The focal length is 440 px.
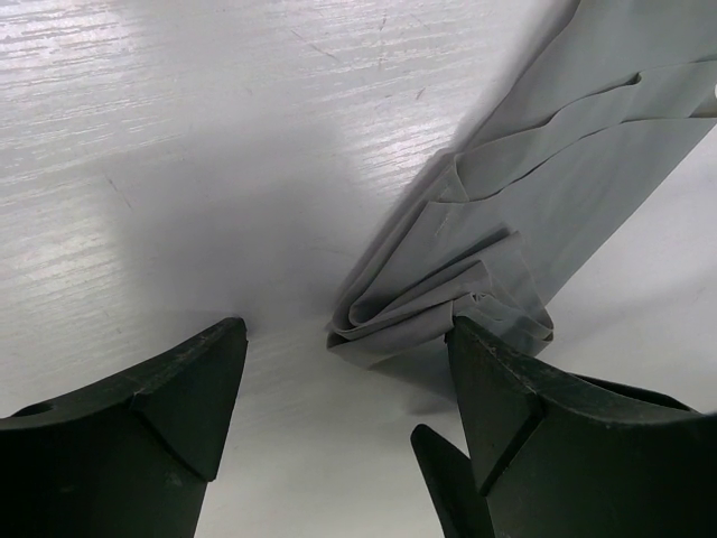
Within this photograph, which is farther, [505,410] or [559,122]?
[559,122]

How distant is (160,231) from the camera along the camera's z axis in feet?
0.420

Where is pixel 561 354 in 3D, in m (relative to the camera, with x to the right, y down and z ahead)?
(0.100, 0.040, 0.218)

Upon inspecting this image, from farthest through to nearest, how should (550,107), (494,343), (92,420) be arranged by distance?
1. (550,107)
2. (494,343)
3. (92,420)

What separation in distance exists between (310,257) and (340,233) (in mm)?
13

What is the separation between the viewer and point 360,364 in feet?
0.584

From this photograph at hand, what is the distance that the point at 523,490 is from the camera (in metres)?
0.082

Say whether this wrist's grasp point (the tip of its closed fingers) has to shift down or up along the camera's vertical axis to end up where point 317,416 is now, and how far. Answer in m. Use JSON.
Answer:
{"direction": "down", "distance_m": 0.044}

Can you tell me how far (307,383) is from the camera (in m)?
0.175

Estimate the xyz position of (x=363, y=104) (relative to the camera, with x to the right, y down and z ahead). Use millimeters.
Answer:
(1, -50, 128)

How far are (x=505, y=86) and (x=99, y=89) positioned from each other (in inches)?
4.58

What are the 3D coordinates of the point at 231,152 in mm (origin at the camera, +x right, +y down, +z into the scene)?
(-37, -35, 123)

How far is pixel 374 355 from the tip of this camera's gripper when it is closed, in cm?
3.1

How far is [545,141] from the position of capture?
14.5 cm

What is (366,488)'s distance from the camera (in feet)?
0.725

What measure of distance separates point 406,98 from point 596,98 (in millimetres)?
66

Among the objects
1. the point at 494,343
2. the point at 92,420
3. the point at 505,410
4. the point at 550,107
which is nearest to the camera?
the point at 92,420

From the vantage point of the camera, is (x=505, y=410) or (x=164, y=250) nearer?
(x=505, y=410)

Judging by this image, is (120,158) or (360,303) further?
(360,303)

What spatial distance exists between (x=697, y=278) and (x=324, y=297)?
198mm

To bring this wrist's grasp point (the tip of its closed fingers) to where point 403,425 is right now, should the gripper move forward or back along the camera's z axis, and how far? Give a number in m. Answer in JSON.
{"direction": "forward", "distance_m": 0.057}

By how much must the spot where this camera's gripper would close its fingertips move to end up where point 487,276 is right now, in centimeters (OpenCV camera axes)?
(5.3, -1.6, 1.4)

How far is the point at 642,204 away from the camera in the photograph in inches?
7.28

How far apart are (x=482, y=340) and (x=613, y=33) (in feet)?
0.348

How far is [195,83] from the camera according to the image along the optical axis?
11.2cm

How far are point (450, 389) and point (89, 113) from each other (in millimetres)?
173

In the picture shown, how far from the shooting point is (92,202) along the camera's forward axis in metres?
0.118
